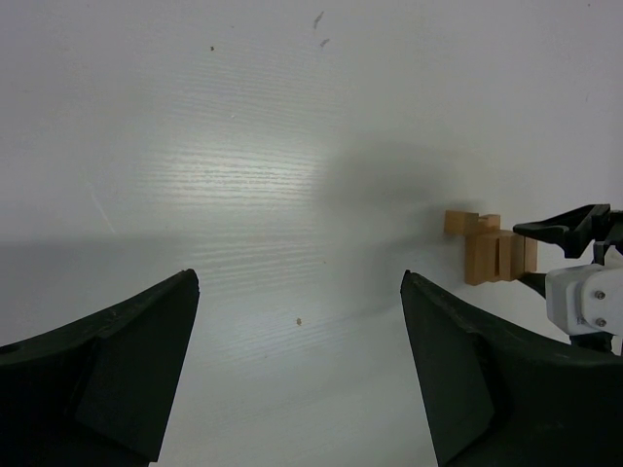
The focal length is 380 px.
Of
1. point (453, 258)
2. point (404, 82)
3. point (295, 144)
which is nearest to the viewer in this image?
point (295, 144)

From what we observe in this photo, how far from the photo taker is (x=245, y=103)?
10.75 inches

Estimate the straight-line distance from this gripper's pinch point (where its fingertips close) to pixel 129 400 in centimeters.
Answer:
7.1

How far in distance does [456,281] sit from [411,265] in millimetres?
81

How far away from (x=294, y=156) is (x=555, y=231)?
0.784 feet

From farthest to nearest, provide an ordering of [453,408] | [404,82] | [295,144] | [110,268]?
[404,82] → [295,144] → [110,268] → [453,408]

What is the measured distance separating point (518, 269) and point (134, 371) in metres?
0.41

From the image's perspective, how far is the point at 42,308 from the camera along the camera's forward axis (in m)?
0.22

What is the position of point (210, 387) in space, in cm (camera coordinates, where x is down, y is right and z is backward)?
(11.6, -7.9, -28.5)

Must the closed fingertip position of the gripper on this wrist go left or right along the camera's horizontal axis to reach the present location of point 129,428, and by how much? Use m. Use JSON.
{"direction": "left", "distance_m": 0.040}

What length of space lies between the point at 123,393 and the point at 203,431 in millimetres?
227

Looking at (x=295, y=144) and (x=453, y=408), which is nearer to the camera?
(x=453, y=408)

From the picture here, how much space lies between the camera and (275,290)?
0.31m

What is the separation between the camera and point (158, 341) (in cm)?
11.2

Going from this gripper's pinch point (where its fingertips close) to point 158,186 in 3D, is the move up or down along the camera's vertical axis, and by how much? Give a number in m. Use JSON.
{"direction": "up", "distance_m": 0.050}

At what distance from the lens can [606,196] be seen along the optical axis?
24.77 inches

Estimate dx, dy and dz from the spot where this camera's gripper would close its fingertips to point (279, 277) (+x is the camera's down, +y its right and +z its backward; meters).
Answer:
(0.016, -0.022, -0.157)

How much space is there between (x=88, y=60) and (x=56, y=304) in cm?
14.4

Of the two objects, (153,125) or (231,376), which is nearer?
(153,125)

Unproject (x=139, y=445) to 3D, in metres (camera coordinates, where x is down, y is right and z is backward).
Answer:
(0.056, -0.047, -0.101)

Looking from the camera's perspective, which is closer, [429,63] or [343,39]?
[343,39]

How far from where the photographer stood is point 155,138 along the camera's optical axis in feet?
0.80

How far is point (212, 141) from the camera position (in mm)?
264

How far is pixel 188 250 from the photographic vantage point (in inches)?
10.39

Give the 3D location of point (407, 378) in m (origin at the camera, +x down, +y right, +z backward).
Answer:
(0.156, 0.099, -0.409)

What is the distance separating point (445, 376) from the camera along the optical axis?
10.1 cm

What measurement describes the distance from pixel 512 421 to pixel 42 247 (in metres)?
0.25
